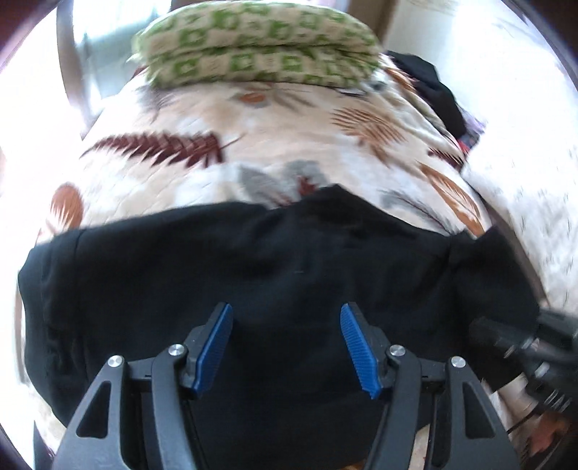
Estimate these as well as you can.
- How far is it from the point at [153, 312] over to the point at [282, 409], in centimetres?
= 9.5
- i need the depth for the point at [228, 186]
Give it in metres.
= 0.186
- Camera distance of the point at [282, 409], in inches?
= 4.1
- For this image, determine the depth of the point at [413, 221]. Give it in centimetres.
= 21.6
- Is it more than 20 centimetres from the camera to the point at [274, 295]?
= No
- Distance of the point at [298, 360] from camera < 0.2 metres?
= Yes
